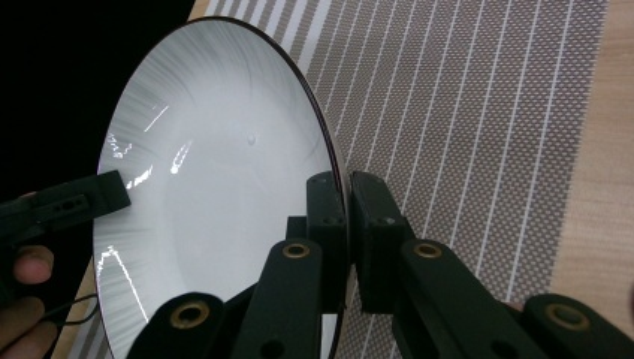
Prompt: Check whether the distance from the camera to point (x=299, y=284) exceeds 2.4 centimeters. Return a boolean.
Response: true

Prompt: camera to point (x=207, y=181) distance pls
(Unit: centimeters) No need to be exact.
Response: 18 centimeters

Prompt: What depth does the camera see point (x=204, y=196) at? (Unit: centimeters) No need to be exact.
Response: 18 centimeters

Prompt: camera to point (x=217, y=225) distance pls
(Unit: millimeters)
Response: 175 millimeters

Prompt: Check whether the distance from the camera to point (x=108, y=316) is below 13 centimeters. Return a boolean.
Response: false

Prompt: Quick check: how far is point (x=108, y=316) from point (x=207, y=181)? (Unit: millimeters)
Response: 94 millimeters

